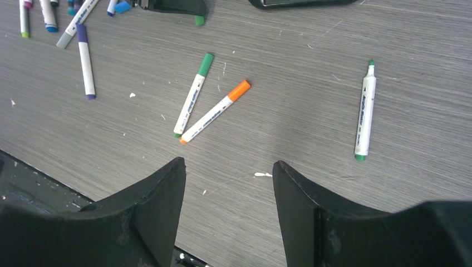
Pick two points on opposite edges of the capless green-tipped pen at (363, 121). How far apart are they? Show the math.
Physical size ~ 11.1 cm
Opposite edges: (359, 160), (372, 60)
Size in the image = sqrt((372 - 359)**2 + (160 - 60)**2) = 101 px
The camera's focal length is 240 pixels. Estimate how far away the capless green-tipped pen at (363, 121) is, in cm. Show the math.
Depth = focal length * physical size / size in the image = 240 * 11.1 / 101 = 26.4 cm
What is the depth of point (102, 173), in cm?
39.4
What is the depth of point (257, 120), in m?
0.310
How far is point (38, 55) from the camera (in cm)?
42.9
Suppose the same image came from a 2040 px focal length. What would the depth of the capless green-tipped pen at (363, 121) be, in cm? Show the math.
Depth = focal length * physical size / size in the image = 2040 * 11.1 / 101 = 224.2 cm
